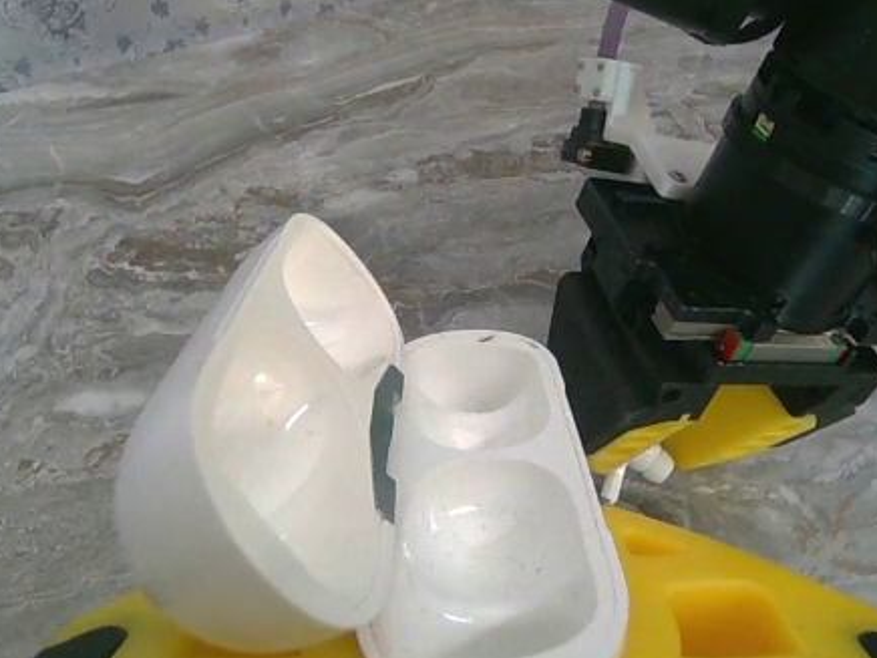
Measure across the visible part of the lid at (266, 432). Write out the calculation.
Physical size ~ 2.4 cm
Edges: (136, 426), (389, 439)
Apparent size = sqrt((389 - 136)**2 + (439 - 426)**2) = 253 px
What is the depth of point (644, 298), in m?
0.219
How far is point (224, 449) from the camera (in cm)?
6.3
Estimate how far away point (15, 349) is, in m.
0.317
